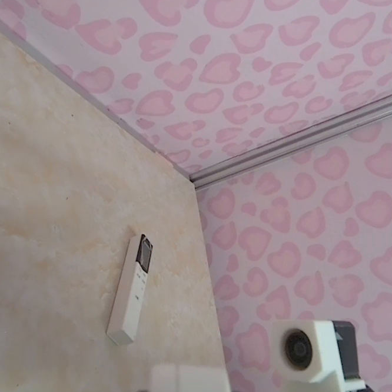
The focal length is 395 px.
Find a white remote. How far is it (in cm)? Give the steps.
Pixel: (129, 298)
Endpoints: (118, 344), (144, 235)
Apparent size = √((144 - 118)² + (344 - 235)²) = 112 px
Actual size ≈ 15.0 cm
Depth = focal length · actual size / apparent size = 395 · 15.0 / 112 = 52.9 cm
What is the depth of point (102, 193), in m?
0.567
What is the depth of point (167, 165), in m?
0.814
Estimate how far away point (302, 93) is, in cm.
76.9
